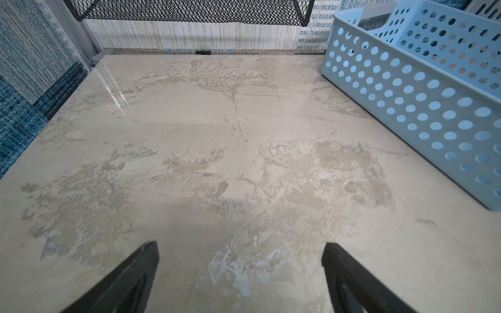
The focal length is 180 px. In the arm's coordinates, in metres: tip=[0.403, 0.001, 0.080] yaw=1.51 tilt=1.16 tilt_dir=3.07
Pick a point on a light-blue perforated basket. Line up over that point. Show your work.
Light-blue perforated basket: pixel (418, 68)
Where the gripper would land: (242, 270)
Offset right in the image ~ 0.191 m
Offset up in the image ~ 0.164 m
Image right, in the arm's axes = (cos(yaw), sin(yaw)) = (cos(1.51), sin(1.51)) = (0.061, 0.998)
Image up, in the arm's axes = (-sin(yaw), cos(yaw)) = (-0.998, 0.061)
Move = offset right * image right + offset up * image up = 0.191 * (0.061, 0.998) + 0.164 * (-0.998, 0.061) = (-0.152, 0.201) m
Goal = tip + move = (0.403, 0.001) + (-0.152, 0.201) = (0.251, 0.202) m
Length of the move = sqrt((-0.152)**2 + 0.201**2) = 0.252 m
Already lined up (within 0.02 m)? 0.252 >= 0.02, so no
